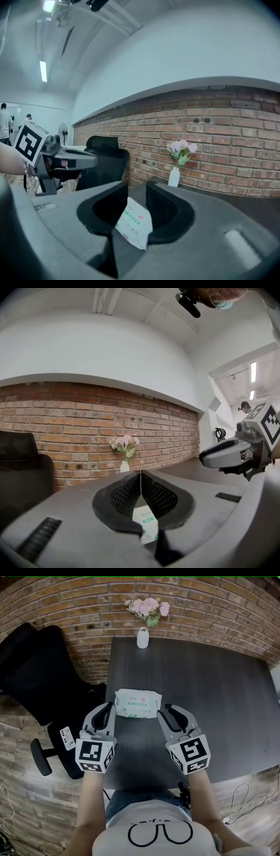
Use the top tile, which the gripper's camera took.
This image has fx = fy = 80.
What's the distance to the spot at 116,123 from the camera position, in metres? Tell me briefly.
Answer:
Looking through the camera, the spot at 116,123 is about 1.022 m away.
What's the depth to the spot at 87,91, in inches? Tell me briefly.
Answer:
Along the camera's viewing axis, the spot at 87,91 is 66.2 in out.
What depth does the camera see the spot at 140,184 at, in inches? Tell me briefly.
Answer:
The z-distance from the camera to the spot at 140,184 is 19.3 in.
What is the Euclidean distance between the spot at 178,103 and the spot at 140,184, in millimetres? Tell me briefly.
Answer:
The Euclidean distance from the spot at 178,103 to the spot at 140,184 measures 632 mm.
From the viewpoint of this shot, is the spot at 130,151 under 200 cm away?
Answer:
yes
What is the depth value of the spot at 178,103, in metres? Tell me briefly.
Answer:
The distance between the lens and the spot at 178,103 is 0.564 m.
